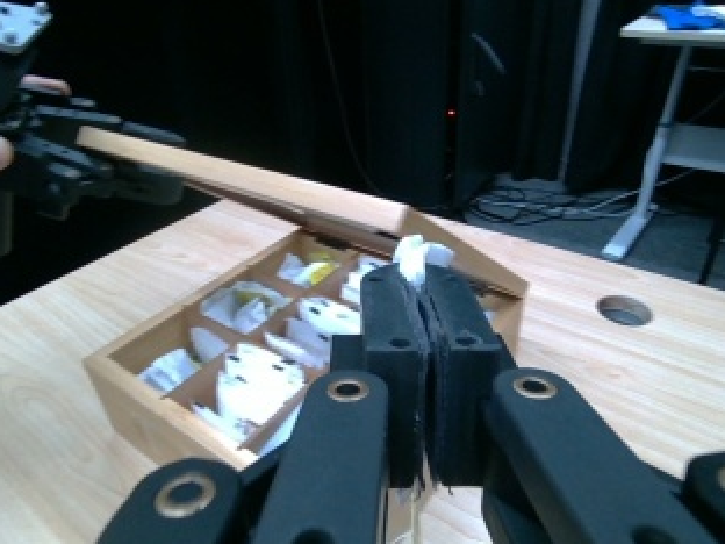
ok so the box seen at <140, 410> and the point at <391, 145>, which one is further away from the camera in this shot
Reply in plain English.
Between the box seen at <140, 410> and the point at <391, 145>, the object deeper in the scene is the point at <391, 145>.
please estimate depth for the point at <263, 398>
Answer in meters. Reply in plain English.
In this image, the depth of the point at <263, 398> is roughly 0.316 m.
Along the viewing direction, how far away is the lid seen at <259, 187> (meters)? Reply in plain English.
In this image, the depth of the lid seen at <259, 187> is roughly 0.235 m.
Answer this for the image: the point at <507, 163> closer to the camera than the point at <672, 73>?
nope
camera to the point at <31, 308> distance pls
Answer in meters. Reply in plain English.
The depth of the point at <31, 308> is 0.530 m.
